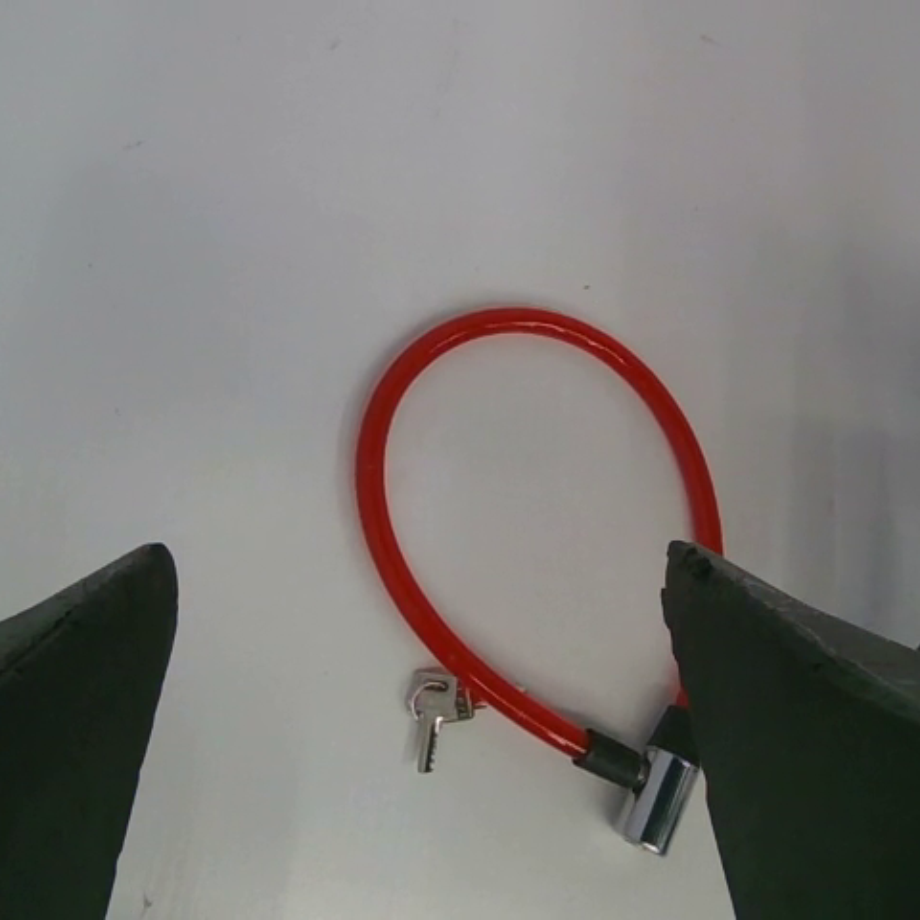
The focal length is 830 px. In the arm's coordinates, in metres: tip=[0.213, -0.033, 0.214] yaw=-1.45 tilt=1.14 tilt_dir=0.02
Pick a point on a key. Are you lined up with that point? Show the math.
Key: at (437, 700)
Spot straight below the gripper: (313, 625)
Gap right in the image ≈ 0.053 m
Gap up in the image ≈ -0.032 m
Image right, in the arm's axes = (cos(yaw), sin(yaw)) = (cos(-1.45), sin(-1.45)) = (0.121, -0.993)
Image up, in the arm's axes = (-sin(yaw), cos(yaw)) = (0.993, 0.121)
Move = gap right × image right + gap up × image up = 0.053 × (0.121, -0.993) + (-0.032) × (0.993, 0.121) = (-0.025, -0.057) m
Goal = tip + move = (0.213, -0.033) + (-0.025, -0.057) = (0.188, -0.090) m
Length of the move = √((-0.025)² + (-0.057)²) = 0.062 m
Lined up (within 0.02 m)? 0.062 ≥ 0.02, so no
